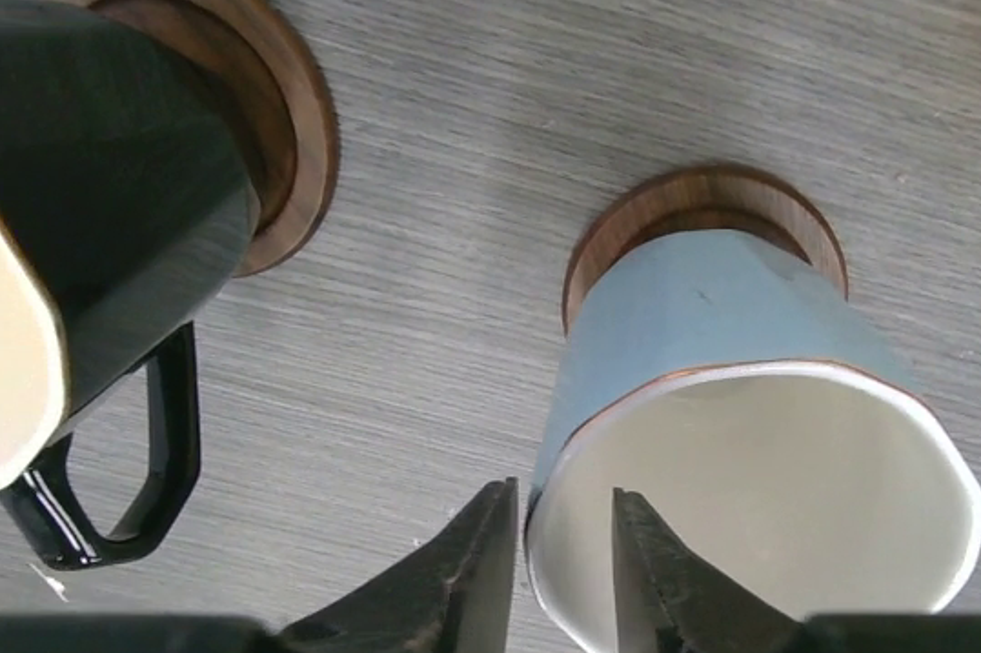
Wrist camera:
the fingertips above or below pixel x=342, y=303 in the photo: below
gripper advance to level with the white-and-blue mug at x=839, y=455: 1 inch
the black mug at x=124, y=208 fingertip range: 4 inches
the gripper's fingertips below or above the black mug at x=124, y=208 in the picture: below
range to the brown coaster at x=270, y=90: 8 inches
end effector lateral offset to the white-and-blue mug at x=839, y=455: 3 inches right
